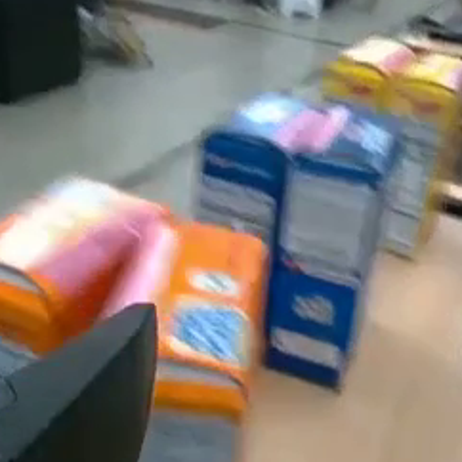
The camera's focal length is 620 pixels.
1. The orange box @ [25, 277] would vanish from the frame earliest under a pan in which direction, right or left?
right
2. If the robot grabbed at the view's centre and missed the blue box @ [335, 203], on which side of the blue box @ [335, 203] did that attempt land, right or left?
left
